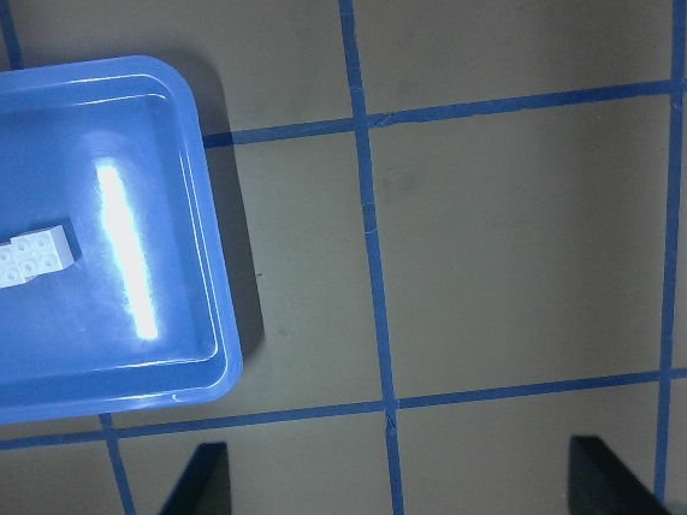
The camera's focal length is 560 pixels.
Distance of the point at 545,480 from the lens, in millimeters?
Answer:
~508 mm
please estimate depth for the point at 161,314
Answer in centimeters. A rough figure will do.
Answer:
~46 cm
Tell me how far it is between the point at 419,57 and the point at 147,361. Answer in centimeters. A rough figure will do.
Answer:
~33 cm
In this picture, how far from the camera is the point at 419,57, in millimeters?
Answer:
~406 mm
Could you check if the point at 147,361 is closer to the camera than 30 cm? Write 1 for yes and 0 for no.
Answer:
0
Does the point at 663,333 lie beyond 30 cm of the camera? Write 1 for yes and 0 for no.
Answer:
1
